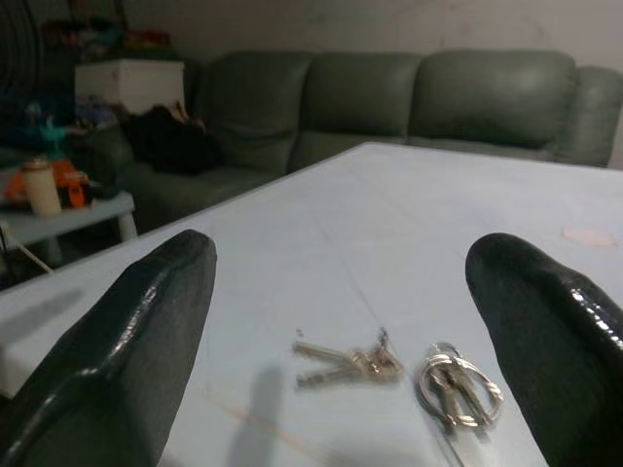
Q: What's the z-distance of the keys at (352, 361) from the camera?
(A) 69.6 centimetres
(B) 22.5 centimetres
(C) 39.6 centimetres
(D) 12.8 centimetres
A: B
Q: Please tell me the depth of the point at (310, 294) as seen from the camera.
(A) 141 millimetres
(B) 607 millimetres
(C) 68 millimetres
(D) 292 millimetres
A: D
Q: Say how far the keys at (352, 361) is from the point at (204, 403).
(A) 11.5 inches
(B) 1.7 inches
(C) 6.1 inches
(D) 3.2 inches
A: D
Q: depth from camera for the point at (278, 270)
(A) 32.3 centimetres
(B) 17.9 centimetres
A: A
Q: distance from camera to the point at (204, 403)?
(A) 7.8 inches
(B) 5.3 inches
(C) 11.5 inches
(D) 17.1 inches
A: A
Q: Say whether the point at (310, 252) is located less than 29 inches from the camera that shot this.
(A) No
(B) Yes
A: B
